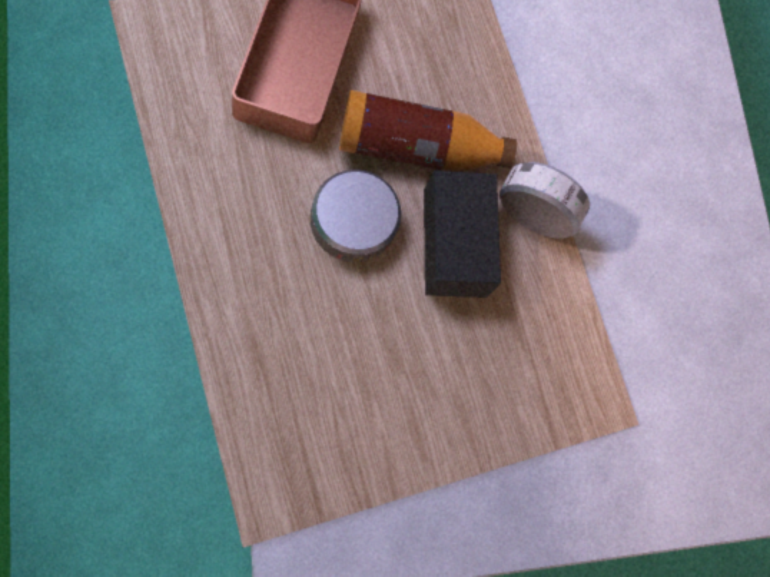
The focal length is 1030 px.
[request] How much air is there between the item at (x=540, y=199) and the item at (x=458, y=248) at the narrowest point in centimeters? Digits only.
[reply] 0.7
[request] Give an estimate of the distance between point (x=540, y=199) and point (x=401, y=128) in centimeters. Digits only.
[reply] 14.8
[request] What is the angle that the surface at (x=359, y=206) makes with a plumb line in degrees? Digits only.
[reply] 90
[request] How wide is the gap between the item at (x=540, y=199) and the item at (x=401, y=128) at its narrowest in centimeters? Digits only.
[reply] 0.6
